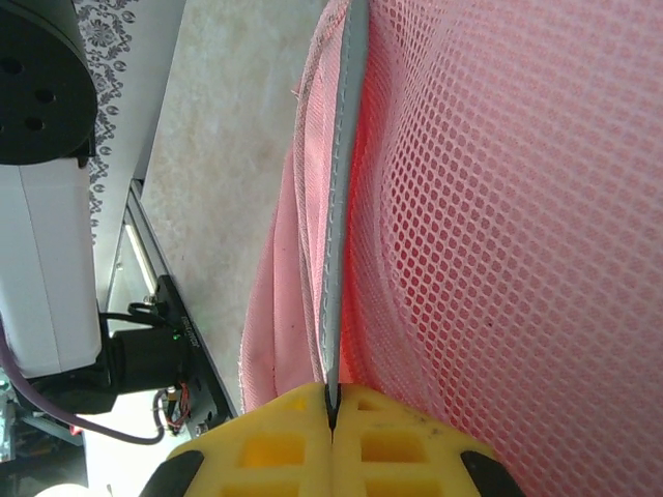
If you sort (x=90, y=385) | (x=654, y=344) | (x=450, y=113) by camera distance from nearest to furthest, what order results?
(x=654, y=344) → (x=450, y=113) → (x=90, y=385)

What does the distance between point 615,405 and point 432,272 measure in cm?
5.0

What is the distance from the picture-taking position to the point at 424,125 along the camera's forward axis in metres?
0.110

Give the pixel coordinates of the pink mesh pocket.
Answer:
(497, 207)

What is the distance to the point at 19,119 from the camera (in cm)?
15.8

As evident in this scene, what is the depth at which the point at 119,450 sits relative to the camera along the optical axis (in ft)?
2.032

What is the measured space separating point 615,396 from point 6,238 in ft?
0.885

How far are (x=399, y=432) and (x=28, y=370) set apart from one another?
326 mm

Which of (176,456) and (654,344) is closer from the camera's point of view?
(176,456)

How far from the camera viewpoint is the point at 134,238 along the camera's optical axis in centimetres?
58.9

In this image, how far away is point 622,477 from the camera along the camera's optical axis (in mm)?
89

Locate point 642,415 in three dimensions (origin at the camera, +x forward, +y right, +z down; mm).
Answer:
(87, 67, 35)

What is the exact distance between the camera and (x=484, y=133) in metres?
0.100

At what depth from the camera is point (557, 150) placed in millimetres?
92

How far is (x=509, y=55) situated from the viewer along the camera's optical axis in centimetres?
9.8

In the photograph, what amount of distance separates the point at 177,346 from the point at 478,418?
35.3 centimetres

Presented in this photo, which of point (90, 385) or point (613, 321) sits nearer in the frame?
point (613, 321)

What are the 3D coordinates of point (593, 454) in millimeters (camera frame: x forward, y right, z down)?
(92, 60, 46)
